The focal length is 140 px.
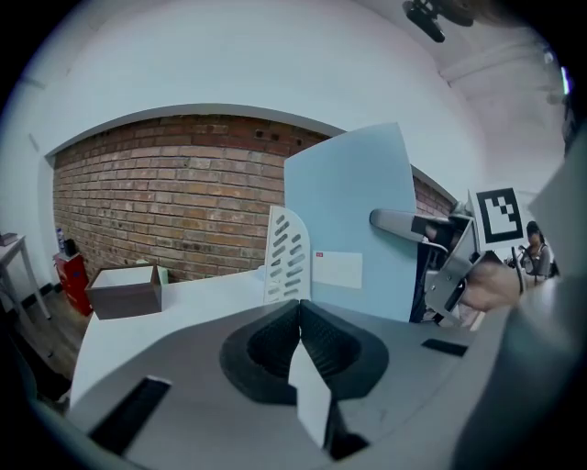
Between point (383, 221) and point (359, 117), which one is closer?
point (383, 221)

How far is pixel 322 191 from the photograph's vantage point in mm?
231

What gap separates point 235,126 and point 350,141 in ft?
1.989

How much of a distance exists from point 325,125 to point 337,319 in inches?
26.04

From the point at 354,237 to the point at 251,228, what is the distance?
1.784ft

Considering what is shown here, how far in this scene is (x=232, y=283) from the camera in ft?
1.557

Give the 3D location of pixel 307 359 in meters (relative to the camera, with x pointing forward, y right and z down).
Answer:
(0.241, 0.027, 0.278)

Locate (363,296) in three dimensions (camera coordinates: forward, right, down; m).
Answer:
(0.186, 0.103, 0.095)

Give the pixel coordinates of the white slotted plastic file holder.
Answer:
[286,253]

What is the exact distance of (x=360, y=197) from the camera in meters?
0.191

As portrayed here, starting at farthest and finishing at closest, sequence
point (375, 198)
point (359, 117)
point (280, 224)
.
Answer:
point (359, 117), point (280, 224), point (375, 198)

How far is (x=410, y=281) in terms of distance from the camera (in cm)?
14.8

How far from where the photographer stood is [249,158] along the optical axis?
0.574 m

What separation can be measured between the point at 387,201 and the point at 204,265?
798 mm

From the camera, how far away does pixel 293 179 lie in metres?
0.268

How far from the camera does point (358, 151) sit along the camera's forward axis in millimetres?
189

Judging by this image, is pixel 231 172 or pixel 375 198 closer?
pixel 375 198

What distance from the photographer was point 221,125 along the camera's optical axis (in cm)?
50.6
